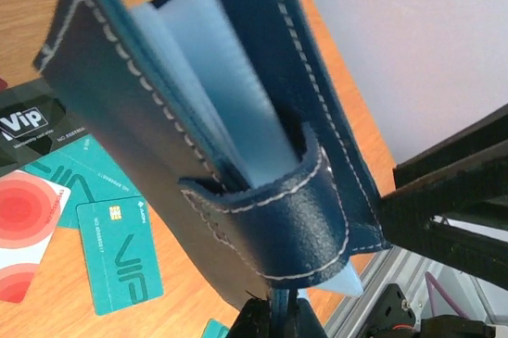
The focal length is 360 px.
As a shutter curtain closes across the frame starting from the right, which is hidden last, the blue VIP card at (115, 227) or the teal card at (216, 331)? the blue VIP card
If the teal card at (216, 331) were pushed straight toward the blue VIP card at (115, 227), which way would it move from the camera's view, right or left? left
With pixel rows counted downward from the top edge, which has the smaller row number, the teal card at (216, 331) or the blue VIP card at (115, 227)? the blue VIP card
